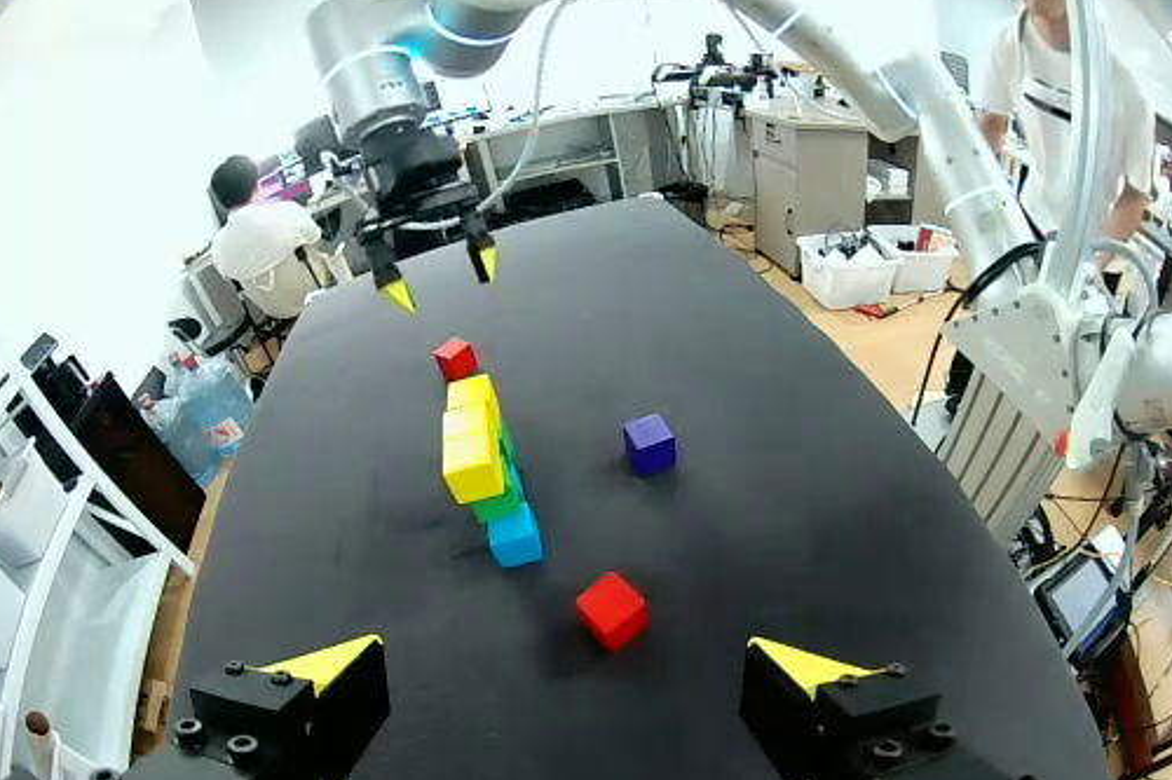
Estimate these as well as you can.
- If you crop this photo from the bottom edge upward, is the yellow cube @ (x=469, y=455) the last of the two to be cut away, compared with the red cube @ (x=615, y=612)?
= yes
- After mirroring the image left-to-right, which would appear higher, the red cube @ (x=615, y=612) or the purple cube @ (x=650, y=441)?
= the purple cube
